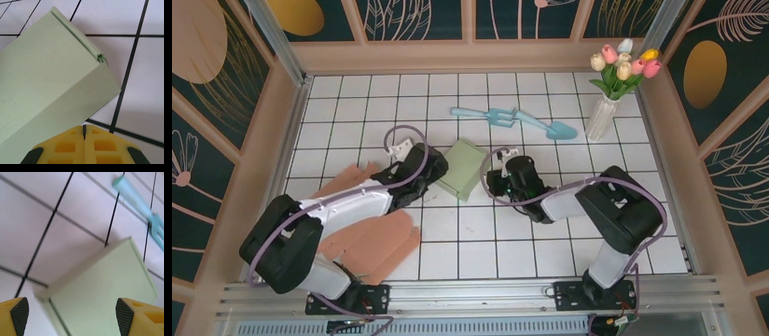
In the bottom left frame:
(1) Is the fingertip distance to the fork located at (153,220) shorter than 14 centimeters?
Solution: No
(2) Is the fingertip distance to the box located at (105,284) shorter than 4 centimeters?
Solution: No
